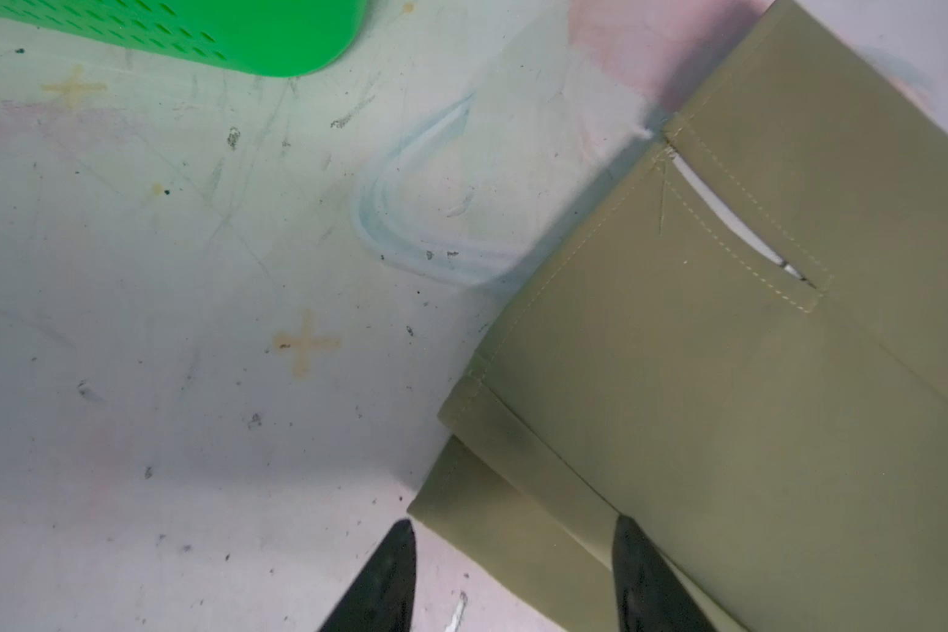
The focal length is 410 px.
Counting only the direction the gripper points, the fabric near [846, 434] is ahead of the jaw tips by 5 cm.
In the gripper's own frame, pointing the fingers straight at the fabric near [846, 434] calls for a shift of 13 cm right and 3 cm down.
